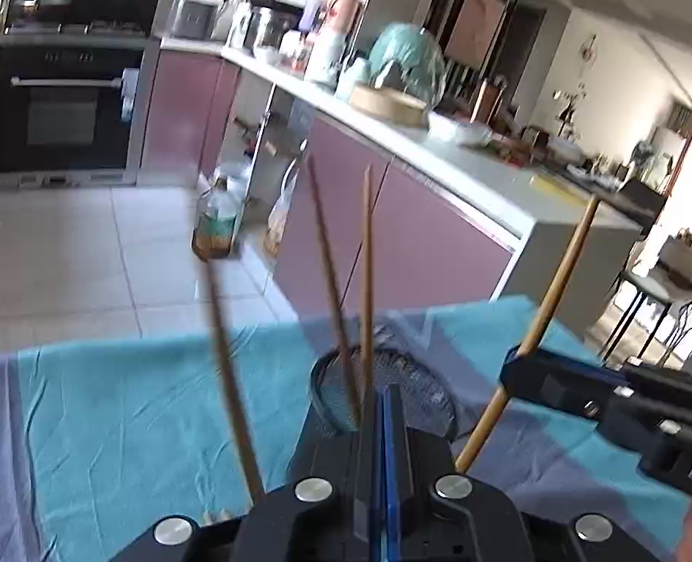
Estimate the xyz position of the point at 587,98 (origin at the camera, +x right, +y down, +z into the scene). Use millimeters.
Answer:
(2740, -2122, 4339)

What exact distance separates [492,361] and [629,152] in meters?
6.189

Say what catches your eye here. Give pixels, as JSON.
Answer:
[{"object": "blurred chopstick", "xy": [231, 383]}]

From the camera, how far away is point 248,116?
6.131 ft

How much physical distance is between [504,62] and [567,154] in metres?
2.138

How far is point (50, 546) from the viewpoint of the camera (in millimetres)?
187

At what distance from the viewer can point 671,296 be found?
3.478m

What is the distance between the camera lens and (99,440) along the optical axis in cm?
26.3

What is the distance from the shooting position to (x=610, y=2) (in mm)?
3204

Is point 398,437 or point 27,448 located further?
point 27,448

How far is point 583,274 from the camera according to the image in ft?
3.164

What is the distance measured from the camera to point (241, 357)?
0.375 m

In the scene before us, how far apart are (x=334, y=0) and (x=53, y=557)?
186.1 cm

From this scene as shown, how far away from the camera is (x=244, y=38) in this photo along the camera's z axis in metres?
1.899

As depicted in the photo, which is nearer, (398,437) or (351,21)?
(398,437)

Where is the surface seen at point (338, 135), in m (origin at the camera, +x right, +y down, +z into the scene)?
(-0.024, -0.413, 1.232)

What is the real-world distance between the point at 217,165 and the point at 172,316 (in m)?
0.897

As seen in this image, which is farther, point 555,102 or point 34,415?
point 555,102
